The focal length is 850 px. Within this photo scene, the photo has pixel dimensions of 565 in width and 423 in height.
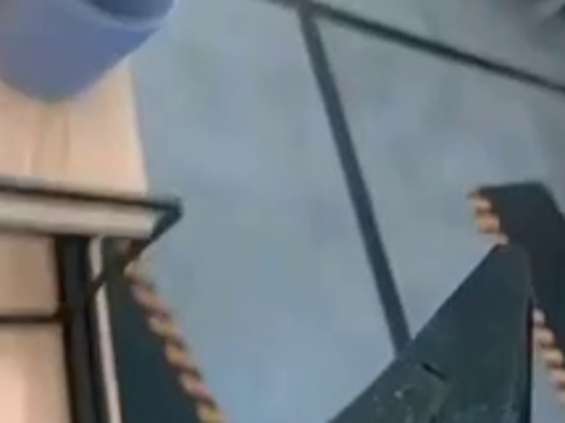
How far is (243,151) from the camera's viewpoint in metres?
2.120

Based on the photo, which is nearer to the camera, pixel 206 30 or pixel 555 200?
pixel 206 30

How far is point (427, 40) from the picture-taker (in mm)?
2901

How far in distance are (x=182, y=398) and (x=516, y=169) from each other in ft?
5.207

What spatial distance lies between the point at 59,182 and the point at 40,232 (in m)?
0.034

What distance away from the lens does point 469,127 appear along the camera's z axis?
110.46 inches

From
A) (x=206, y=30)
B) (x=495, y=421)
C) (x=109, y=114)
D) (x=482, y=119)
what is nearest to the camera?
(x=495, y=421)

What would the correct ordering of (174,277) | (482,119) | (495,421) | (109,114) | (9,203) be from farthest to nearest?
(482,119) > (174,277) > (109,114) > (9,203) > (495,421)

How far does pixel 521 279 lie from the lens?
0.284 feet

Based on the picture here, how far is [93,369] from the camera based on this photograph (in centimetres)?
66.3

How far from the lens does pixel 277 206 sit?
2107 millimetres

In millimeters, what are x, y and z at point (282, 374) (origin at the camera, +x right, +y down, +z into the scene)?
(11, 341, 1877)

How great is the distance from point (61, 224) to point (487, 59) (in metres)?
2.783

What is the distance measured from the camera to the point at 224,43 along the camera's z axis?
226.2 centimetres

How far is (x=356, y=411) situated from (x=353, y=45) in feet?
8.600

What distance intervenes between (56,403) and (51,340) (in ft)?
0.154

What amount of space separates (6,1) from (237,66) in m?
1.741

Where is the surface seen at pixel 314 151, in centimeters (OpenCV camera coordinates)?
(9.1, -16.2, 227.9)

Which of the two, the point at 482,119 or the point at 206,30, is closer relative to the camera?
the point at 206,30

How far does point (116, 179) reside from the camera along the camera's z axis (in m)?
0.584

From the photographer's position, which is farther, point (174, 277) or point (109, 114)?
point (174, 277)

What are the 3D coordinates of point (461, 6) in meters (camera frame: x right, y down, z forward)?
(0.685, -0.787, 3.172)

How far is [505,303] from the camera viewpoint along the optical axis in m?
0.082
